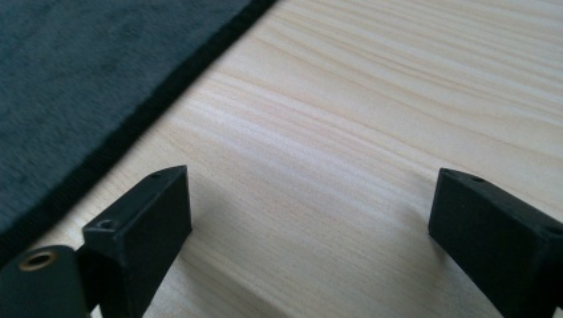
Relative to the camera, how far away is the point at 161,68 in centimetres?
13.7

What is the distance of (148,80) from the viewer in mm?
133

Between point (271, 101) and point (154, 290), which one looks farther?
point (271, 101)

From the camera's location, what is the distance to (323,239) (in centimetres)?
9.9

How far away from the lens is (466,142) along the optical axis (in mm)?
117

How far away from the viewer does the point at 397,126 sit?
121 mm

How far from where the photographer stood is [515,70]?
136 millimetres

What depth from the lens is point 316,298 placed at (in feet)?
0.296

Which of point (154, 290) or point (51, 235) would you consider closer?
point (154, 290)

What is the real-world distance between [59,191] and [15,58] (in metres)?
0.082

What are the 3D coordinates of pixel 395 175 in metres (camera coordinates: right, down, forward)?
(0.044, 0.006, 0.110)

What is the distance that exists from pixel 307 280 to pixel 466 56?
0.132 meters

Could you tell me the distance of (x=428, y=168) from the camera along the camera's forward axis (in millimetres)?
112

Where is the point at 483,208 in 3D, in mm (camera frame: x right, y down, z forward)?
(47, 12, 66)

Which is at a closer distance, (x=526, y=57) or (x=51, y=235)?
(x=51, y=235)

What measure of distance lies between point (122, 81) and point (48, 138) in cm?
3.9

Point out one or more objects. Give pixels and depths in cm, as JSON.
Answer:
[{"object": "cloth", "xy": [80, 80], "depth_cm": 13.3}]

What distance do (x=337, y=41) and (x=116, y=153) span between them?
0.379 feet
